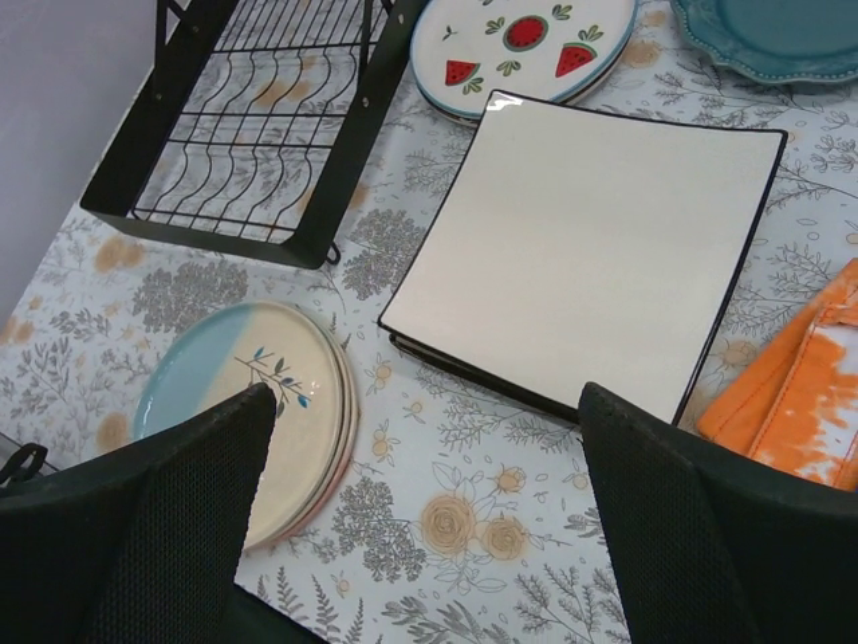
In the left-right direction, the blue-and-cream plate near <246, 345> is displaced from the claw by 16.2 centimeters left.
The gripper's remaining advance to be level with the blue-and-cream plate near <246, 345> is 20.5 centimeters.
